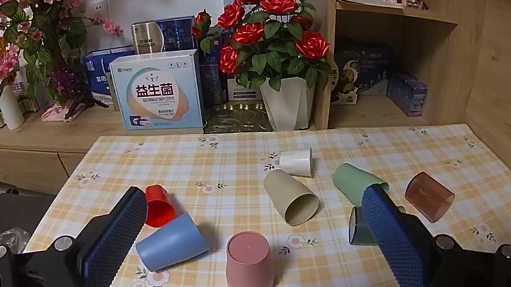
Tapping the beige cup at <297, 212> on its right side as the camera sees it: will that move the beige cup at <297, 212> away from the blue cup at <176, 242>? no
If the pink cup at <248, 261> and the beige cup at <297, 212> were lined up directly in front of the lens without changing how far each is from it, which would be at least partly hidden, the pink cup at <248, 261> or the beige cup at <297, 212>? the beige cup
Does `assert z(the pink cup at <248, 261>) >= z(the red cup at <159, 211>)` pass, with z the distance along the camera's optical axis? no
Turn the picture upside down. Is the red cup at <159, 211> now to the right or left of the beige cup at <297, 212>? right
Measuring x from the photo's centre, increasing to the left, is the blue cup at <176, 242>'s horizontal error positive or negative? positive
